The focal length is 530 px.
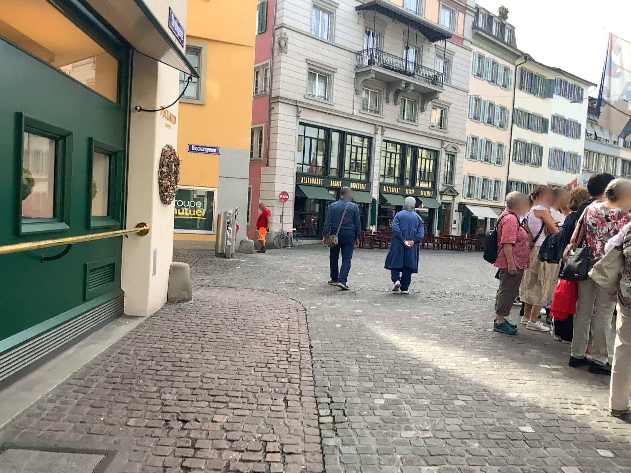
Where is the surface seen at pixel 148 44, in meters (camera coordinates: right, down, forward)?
(-1.37, -1.62, 4.42)

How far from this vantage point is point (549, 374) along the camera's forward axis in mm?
4289

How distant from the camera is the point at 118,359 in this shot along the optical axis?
4.22 metres

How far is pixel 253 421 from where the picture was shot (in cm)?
326

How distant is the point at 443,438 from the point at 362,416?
1.82 feet

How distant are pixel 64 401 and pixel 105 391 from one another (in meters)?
0.29

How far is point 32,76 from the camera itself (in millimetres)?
3580

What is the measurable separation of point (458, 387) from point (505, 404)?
42 centimetres

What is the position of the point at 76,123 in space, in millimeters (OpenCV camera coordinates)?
(-1905, -925, 4277)

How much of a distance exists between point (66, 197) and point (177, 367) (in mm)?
1621

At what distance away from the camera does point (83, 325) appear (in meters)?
4.53

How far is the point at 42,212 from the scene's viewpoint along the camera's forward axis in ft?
13.6

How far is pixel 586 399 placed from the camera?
3.76m

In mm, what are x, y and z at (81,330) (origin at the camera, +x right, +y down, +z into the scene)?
(-1947, 794, 4465)

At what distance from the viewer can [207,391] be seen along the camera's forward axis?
371 centimetres

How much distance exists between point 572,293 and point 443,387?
1517 millimetres

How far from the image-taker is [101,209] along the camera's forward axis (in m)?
4.89

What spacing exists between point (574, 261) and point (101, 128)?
436 cm
